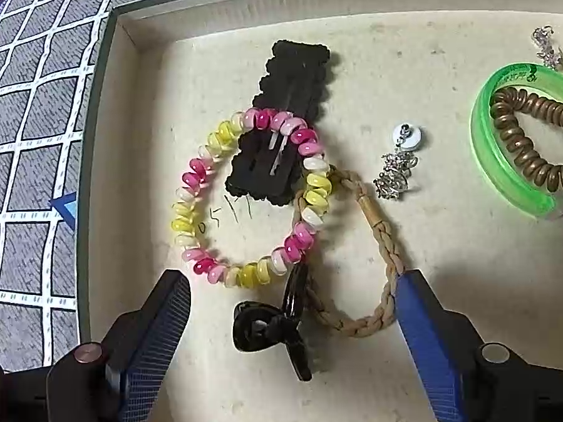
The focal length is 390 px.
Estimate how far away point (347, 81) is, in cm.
17.7
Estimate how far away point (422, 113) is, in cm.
16.9
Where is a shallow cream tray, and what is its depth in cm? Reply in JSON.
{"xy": [414, 41], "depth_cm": 18.5}
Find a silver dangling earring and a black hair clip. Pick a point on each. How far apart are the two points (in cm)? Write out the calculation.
Silver dangling earring: pixel (390, 185), depth ≈ 15.6 cm
Black hair clip: pixel (262, 326), depth ≈ 12.9 cm
Gap across the image ≈ 7.1 cm
Depth gap = 15.6 − 12.9 = 2.7 cm
Straight-line distance = √(gap across the image² + depth gap²) = √(7.1² + 2.7²) = 7.6 cm
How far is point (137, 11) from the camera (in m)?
0.17
